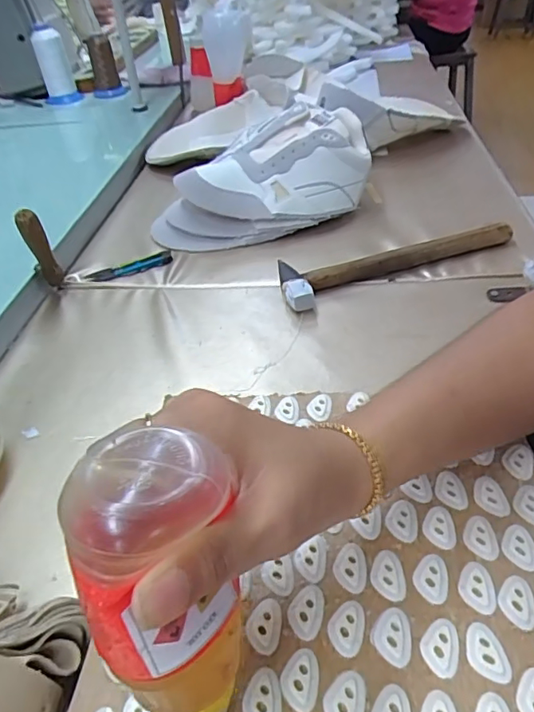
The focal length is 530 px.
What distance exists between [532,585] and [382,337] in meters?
0.239

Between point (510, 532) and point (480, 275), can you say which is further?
point (480, 275)

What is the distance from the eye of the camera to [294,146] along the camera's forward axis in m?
0.606

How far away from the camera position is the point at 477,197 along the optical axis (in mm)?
640

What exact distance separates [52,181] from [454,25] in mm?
1737

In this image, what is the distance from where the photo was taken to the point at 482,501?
305mm

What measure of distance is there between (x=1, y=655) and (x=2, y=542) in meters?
0.117

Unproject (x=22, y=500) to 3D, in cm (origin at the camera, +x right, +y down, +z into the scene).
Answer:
(-16.9, 10.0, 36.7)

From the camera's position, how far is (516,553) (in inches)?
11.02

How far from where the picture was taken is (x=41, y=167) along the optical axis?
1.128 meters

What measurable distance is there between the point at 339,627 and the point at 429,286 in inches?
14.01

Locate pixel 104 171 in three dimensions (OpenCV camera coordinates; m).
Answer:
(-0.361, -0.411, 1.180)

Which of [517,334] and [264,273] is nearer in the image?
[517,334]

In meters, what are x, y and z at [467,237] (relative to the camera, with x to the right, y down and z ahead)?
(0.207, -0.122, 0.547)

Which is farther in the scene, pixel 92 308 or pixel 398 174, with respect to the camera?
pixel 398 174

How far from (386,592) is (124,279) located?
425mm

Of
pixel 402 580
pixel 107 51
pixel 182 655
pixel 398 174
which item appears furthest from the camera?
pixel 107 51

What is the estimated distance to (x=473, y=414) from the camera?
0.266 m

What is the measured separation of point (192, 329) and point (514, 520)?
31.4 centimetres

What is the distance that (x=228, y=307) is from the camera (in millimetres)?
521

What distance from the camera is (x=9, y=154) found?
1080 mm

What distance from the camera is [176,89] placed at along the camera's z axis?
42.03 inches

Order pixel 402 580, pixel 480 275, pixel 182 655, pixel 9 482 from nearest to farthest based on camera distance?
1. pixel 182 655
2. pixel 402 580
3. pixel 9 482
4. pixel 480 275
